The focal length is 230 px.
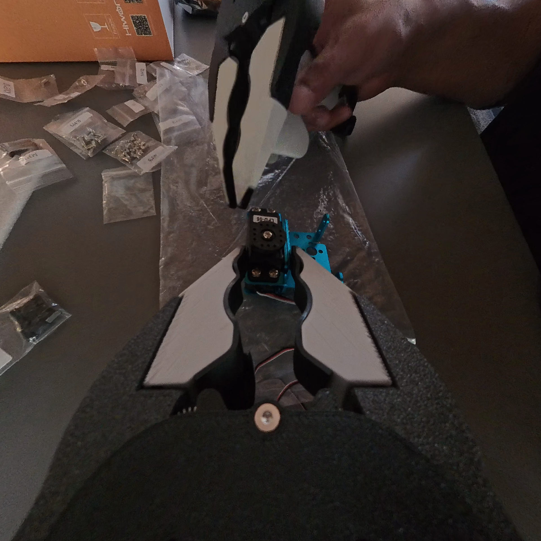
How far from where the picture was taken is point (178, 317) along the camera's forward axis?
0.272ft

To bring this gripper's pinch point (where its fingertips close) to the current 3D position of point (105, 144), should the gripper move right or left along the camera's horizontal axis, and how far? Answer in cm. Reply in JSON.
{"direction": "left", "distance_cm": 15.3}

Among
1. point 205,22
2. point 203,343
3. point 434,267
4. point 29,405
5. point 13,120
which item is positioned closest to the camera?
point 203,343

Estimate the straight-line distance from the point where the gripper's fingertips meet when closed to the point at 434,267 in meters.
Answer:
0.143

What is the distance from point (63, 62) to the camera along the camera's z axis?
0.837 ft

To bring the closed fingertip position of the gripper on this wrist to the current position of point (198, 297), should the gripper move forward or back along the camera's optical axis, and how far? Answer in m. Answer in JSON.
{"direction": "back", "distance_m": 0.061}

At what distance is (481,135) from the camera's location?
0.275 metres

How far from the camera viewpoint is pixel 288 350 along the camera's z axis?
15.5 cm

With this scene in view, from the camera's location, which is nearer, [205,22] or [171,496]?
[171,496]

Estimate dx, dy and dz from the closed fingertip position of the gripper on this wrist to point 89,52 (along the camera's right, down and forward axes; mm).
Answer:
(-198, -225, 97)

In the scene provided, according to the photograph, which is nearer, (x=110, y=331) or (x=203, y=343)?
(x=203, y=343)

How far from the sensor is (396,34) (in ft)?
0.604

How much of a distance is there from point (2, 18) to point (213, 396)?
1.306ft

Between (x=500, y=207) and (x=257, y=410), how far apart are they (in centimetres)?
29.7

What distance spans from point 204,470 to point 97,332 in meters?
0.149

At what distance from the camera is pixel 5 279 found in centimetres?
16.0

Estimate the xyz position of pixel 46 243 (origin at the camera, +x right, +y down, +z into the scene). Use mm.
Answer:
(-170, -21, 172)

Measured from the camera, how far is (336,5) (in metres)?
0.152

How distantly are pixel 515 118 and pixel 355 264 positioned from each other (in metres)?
0.242

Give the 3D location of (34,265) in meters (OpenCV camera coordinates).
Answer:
(-0.171, -0.003, 0.165)

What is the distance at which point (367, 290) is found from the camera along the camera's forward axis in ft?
0.582

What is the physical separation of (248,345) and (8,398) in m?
0.143

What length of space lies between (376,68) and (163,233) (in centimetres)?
22.6

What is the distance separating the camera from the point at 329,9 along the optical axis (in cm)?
15.3

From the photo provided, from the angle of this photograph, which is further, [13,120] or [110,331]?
[13,120]

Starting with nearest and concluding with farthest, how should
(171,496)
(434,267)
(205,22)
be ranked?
(171,496)
(434,267)
(205,22)

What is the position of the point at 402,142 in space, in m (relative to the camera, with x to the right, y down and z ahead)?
(0.144, -0.138, 0.246)
